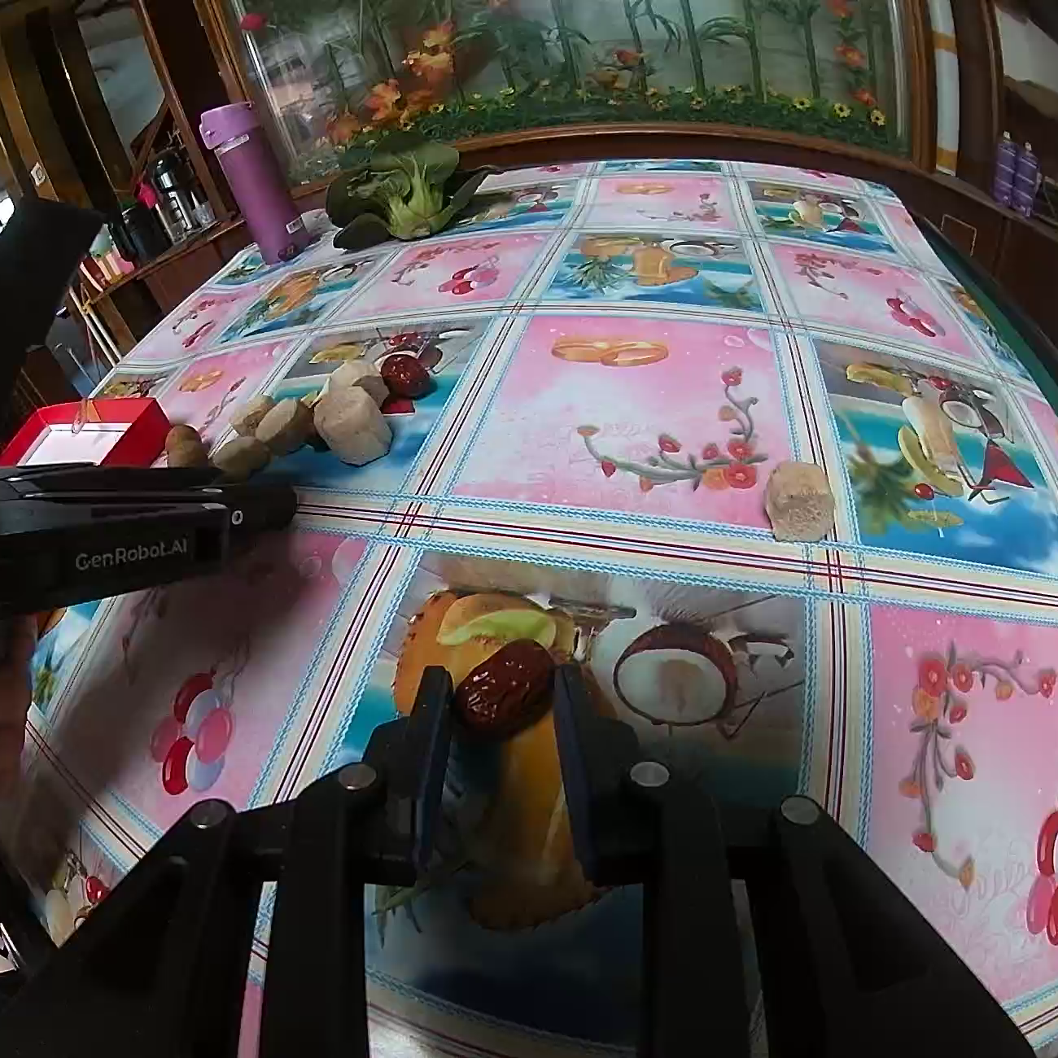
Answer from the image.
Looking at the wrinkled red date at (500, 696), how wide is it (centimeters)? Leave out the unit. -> 2.7
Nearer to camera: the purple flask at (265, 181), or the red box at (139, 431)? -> red box
